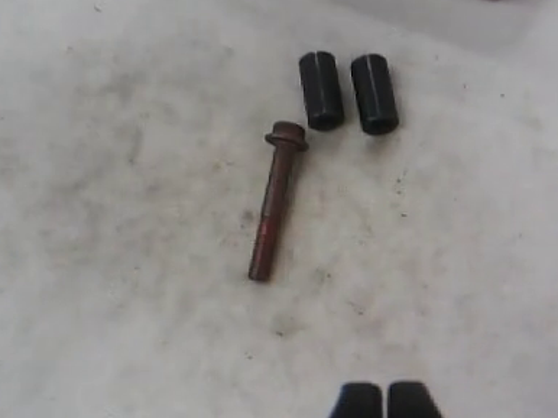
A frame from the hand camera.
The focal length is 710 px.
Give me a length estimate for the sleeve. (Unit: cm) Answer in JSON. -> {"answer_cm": 3.6}
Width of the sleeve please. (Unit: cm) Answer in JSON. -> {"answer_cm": 1.7}
